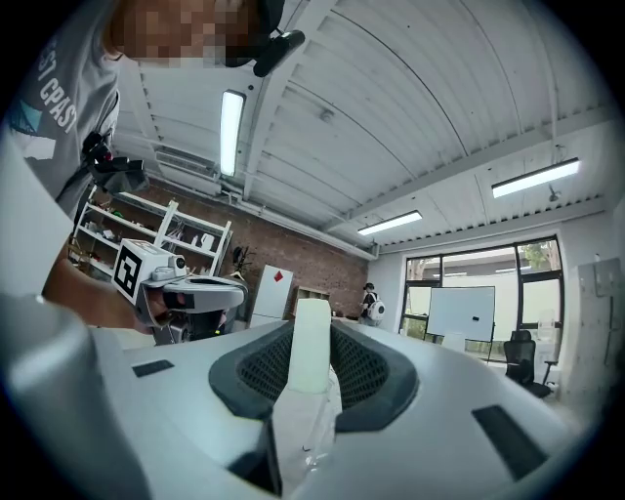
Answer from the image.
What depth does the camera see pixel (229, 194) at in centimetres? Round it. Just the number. 245
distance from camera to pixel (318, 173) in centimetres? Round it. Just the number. 206
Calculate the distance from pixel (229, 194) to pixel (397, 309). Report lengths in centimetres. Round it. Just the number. 458
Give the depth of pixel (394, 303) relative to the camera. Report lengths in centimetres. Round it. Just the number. 345
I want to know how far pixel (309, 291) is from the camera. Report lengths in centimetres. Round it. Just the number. 338
